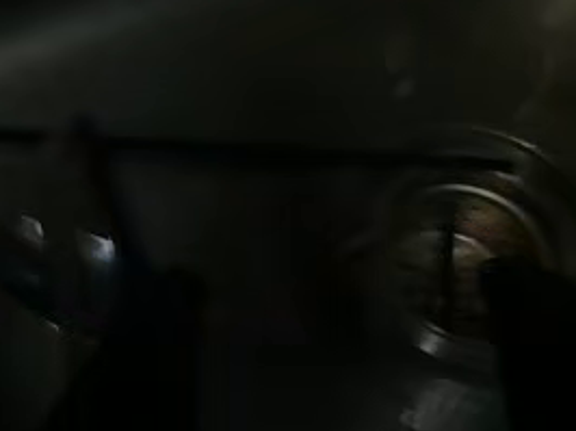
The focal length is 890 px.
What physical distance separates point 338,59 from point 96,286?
0.350 feet

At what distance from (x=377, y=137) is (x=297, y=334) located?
2.69 inches

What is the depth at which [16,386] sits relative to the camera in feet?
0.830

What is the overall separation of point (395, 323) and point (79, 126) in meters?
0.117

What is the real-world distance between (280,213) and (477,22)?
0.334 feet

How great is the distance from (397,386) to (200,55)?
122 mm

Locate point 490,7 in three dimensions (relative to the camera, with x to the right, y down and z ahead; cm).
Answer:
(6.9, -7.2, 30.2)

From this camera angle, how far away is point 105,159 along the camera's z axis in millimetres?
264

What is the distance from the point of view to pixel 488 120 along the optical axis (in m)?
0.285

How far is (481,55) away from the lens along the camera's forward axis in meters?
0.294

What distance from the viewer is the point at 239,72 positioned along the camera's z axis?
0.920 ft

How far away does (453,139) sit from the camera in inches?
10.96

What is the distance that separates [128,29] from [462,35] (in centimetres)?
11.3

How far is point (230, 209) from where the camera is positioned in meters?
0.256

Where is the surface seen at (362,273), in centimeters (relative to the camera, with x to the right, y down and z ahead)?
(2.1, 1.6, 25.2)

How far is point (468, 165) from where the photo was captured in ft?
0.902

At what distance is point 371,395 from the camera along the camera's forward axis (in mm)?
248

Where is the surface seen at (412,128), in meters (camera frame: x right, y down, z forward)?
(0.039, -0.027, 0.278)
